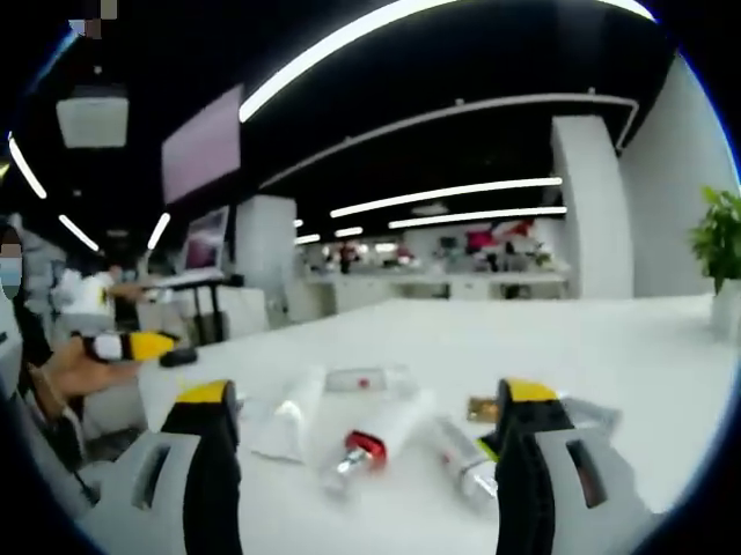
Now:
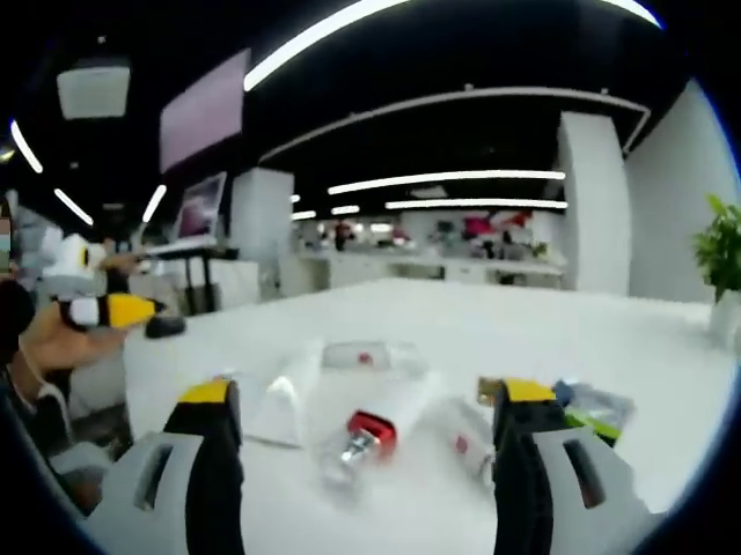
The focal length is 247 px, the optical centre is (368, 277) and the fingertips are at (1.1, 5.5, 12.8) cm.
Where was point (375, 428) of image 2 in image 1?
[368, 445]
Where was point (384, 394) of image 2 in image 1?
[378, 413]
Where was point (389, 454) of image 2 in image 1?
[380, 469]
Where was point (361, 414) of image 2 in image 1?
[356, 433]
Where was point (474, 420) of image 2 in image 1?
[456, 437]
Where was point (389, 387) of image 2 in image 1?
[382, 407]
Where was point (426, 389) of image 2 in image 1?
[416, 408]
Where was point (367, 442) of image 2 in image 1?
[361, 456]
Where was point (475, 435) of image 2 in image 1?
[456, 451]
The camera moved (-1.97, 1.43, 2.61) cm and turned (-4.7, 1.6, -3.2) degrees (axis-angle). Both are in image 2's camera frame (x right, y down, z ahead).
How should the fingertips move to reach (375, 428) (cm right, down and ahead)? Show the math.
Same point in image 1: (368, 445)
Lens distortion: too large to triangulate
Depth by eye ≈ 15.4 cm
Right of the camera ≈ 0.5 cm
Down from the camera ≈ 11.0 cm
Offset = (right, down, depth) - fingertips = (0.5, 11.0, 15.4) - (1.1, 5.5, 12.8) = (-0.6, 5.5, 2.6) cm
Is that point where the fingertips would close? no
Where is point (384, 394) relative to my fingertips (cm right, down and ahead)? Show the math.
Same point in image 1: (378, 413)
Lens distortion: too large to triangulate
Depth by eye ≈ 19.3 cm
Right of the camera ≈ 1.4 cm
Down from the camera ≈ 10.1 cm
Offset = (right, down, depth) - fingertips = (1.4, 10.1, 19.3) - (1.1, 5.5, 12.8) = (0.3, 4.6, 6.5) cm
Is that point where the fingertips would close? no
